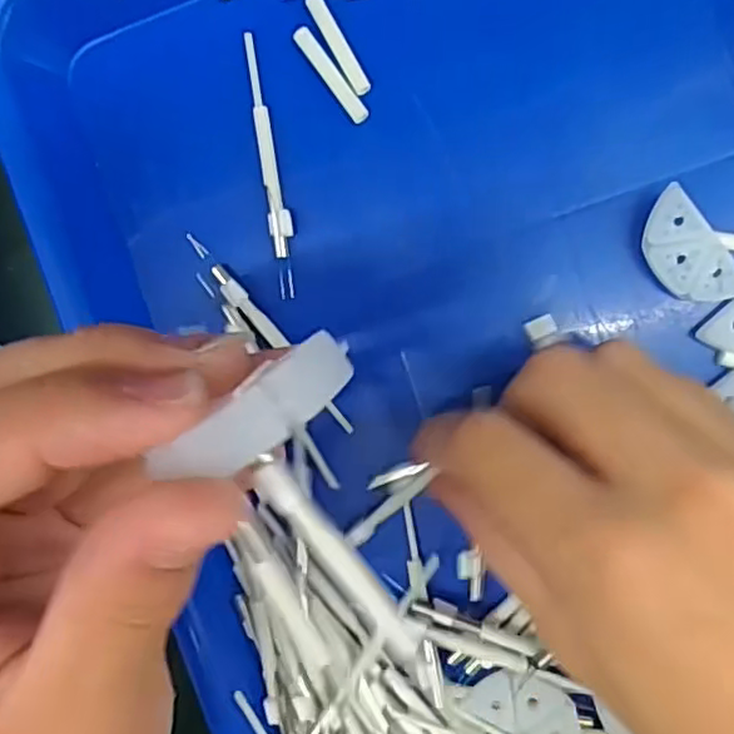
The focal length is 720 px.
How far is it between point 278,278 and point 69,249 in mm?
65

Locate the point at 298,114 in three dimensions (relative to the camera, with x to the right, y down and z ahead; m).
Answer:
(-0.022, -0.080, 0.230)

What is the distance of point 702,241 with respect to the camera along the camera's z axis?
0.706 ft

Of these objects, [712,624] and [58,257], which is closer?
[712,624]

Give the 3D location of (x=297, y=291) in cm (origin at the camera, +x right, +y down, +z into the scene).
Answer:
(-2.3, -2.5, 23.6)

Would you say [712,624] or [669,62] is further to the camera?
[669,62]

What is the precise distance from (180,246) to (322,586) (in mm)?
121

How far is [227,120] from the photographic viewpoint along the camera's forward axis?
0.23 meters

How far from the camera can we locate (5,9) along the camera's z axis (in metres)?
0.21

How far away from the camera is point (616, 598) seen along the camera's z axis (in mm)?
156

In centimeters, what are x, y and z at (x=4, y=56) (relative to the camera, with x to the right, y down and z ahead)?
(-10.8, -9.2, 21.6)

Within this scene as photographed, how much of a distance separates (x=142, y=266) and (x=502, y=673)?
177mm

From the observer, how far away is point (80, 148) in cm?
22.8

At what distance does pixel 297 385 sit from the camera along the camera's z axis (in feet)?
0.38

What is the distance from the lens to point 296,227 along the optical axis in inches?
9.20

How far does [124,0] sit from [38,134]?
49 millimetres

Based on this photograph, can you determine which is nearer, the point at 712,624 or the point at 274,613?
the point at 712,624

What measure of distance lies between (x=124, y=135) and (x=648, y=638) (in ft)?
0.68

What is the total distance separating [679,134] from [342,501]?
0.16m

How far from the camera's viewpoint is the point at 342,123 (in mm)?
229

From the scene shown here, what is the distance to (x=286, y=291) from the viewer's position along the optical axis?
236 mm
